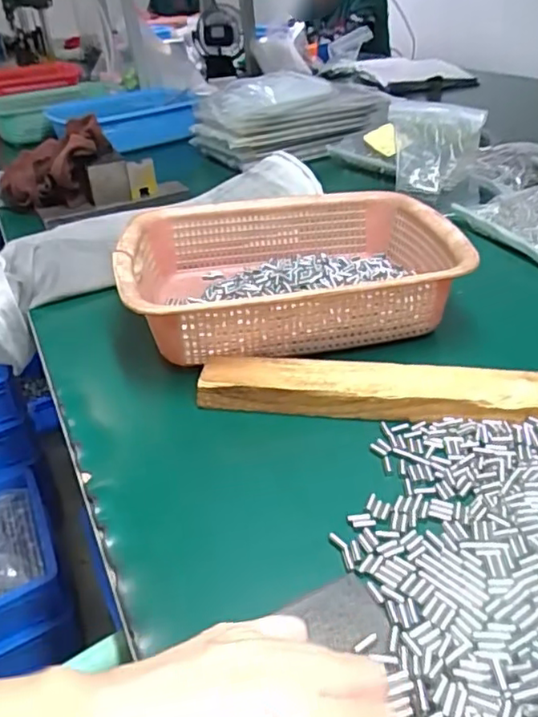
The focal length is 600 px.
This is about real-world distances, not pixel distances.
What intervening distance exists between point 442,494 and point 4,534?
3.104 feet

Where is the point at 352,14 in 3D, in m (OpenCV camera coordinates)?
(0.269, -1.111, 1.907)

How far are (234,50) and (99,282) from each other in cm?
120.8

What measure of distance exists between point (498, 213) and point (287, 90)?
0.431 meters

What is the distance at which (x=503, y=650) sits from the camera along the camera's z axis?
282 mm

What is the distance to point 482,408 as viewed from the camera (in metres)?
0.411

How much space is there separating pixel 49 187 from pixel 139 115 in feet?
1.113

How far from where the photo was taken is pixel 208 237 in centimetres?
62.2

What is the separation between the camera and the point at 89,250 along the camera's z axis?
0.660m

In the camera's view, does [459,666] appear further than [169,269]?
No

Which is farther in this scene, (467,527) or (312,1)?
(312,1)

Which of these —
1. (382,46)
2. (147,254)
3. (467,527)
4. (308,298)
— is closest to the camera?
(467,527)

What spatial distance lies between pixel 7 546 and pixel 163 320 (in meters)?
0.816

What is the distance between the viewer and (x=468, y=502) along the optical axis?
0.361m

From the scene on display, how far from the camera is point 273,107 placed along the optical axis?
905 millimetres

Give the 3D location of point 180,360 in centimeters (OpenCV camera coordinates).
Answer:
(-7.2, 0.1, 48.8)

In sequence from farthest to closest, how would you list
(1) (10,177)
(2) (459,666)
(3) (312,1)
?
1. (3) (312,1)
2. (1) (10,177)
3. (2) (459,666)

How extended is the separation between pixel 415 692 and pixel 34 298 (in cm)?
50.8

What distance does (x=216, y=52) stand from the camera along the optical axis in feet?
5.294

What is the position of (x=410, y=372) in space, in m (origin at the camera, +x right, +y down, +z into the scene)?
(0.104, 0.010, 0.443)

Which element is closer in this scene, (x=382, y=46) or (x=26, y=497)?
(x=26, y=497)

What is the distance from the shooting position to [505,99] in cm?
131.0

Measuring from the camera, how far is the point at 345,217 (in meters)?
0.628
